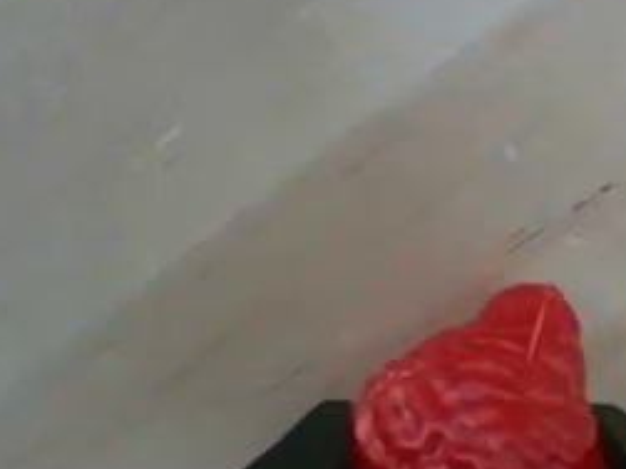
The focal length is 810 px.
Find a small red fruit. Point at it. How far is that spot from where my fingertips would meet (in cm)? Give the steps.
Where the fingertips would meet: pixel (466, 441), depth ≈ 11.0 cm
Small red fruit: pixel (475, 442), depth ≈ 8.9 cm
Forward = object depth - fingertip depth = 8.9 - 11.0 = -2.1 cm
Right of the fingertips ≈ -0.1 cm
Down from the fingertips ≈ -0.3 cm
Distance = √(forward² + right² + down²) = √((-2.1)² + (-0.1)² + (-0.3)²) = 2.1 cm
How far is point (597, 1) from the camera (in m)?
0.099
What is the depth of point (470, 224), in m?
0.108
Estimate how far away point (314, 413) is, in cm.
10.2
